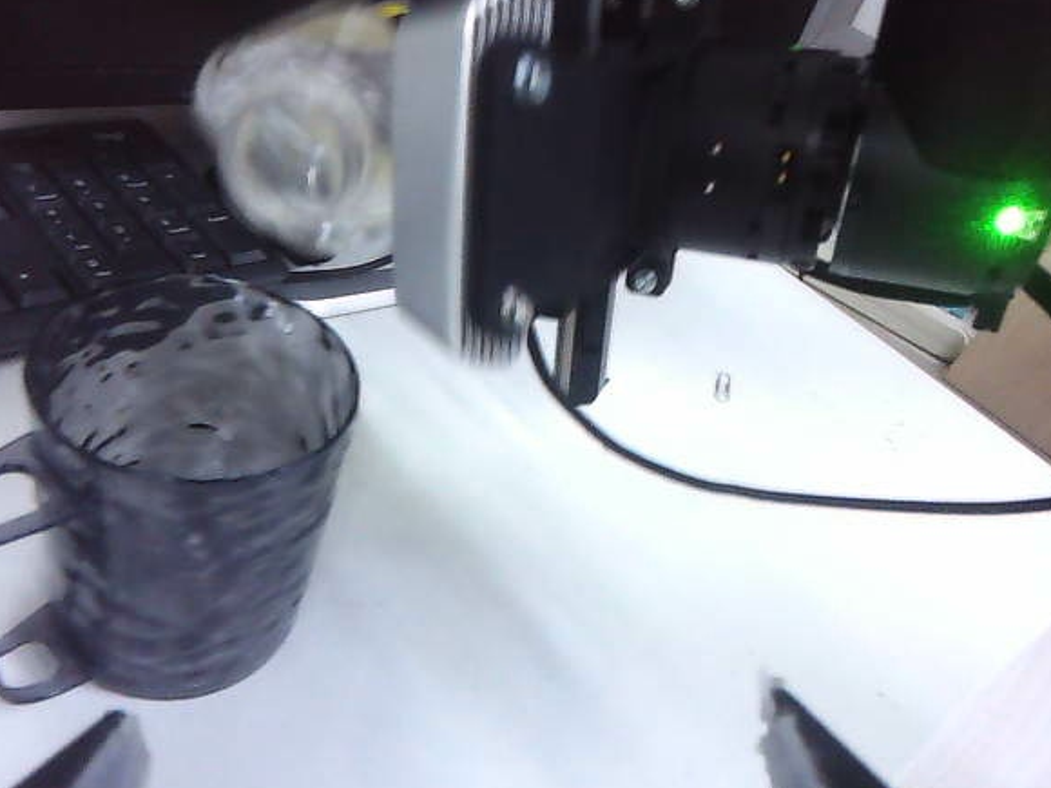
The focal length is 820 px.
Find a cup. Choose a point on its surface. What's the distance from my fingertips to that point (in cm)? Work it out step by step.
Where the fingertips would meet: pixel (447, 726), depth ≈ 9.5 cm
Cup: pixel (189, 486), depth ≈ 17.8 cm
Forward = object depth − fingertip depth = 17.8 − 9.5 = 8.3 cm
Right of the fingertips ≈ -6.4 cm
Down from the fingertips ≈ -1.9 cm
Distance = √(forward² + right² + down²) = √(8.3² + (-6.4)² + (-1.9)²) = 10.7 cm
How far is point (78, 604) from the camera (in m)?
0.211
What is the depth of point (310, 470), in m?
0.196
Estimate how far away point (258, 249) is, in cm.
36.6
